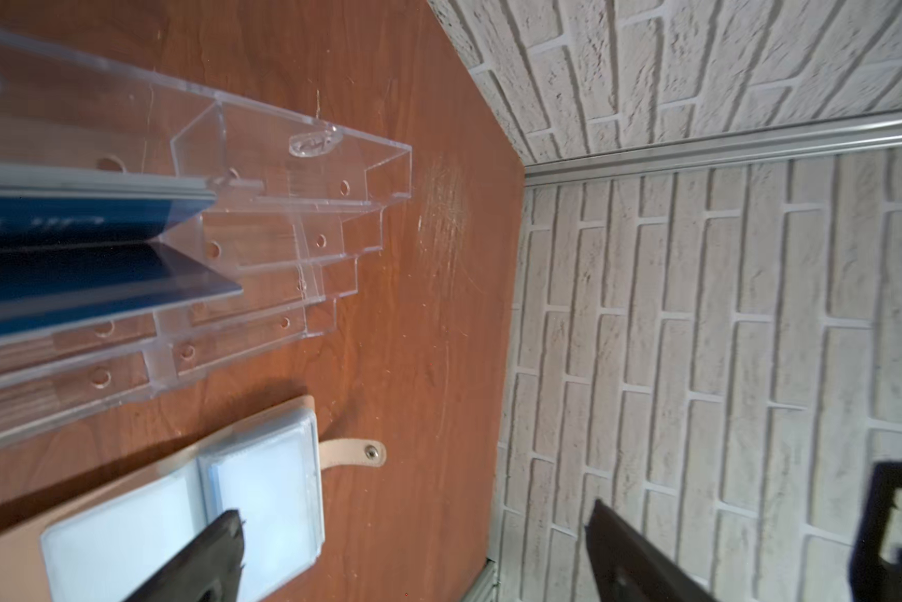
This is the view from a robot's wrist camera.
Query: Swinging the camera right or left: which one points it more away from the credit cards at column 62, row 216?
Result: right
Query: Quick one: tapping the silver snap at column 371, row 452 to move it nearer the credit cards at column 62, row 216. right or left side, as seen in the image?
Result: right
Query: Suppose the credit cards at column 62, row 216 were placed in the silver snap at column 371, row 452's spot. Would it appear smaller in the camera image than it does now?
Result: yes
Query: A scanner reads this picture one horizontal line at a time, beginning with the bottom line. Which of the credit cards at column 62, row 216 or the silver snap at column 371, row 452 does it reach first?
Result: the silver snap
